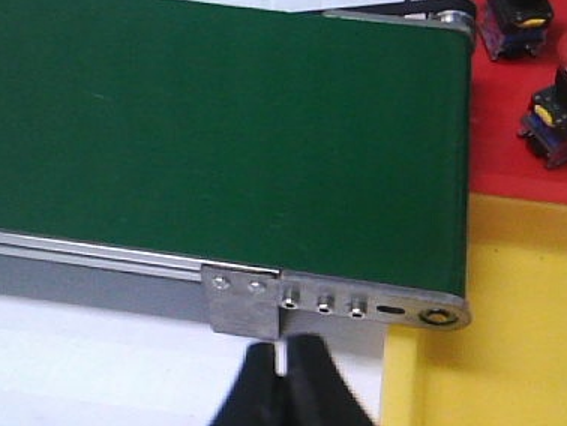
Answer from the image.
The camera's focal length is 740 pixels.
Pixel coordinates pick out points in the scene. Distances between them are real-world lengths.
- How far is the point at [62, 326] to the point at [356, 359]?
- 5.8 in
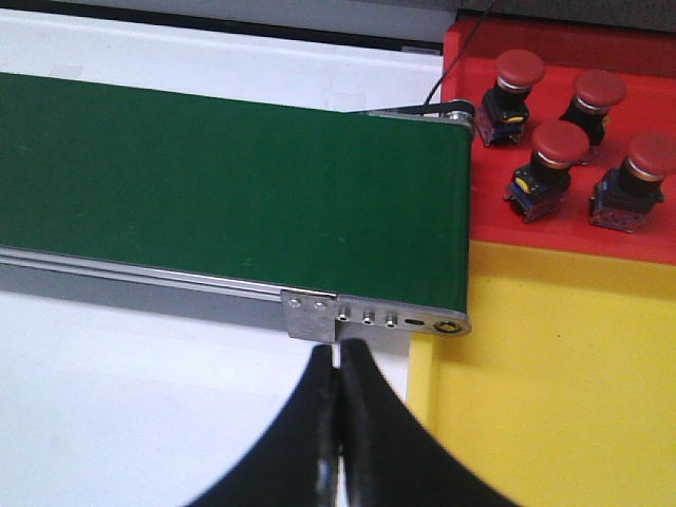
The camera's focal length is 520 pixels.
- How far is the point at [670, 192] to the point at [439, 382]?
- 10.4 in
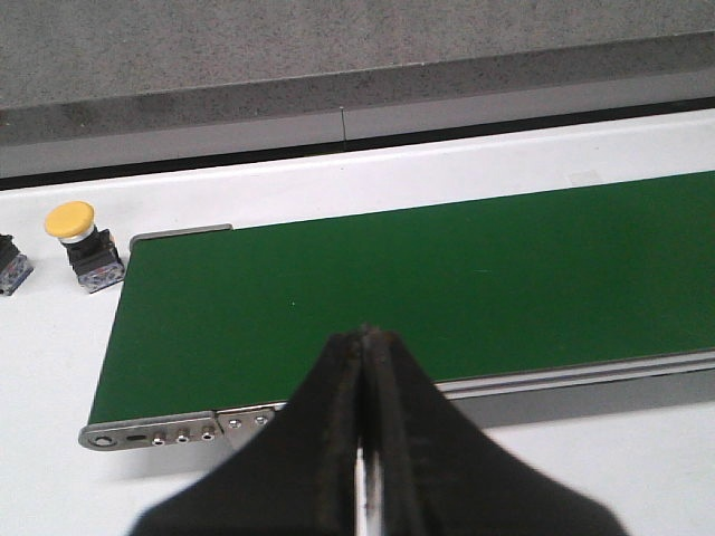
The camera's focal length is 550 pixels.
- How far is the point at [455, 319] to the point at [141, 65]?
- 16.0 in
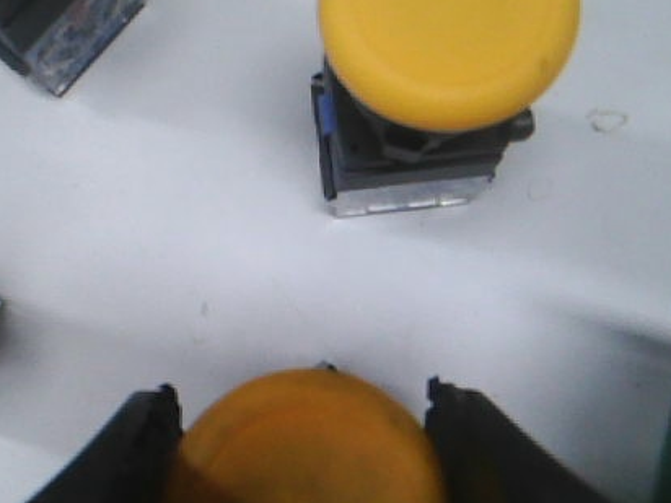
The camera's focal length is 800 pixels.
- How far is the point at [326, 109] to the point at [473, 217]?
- 1.9 in
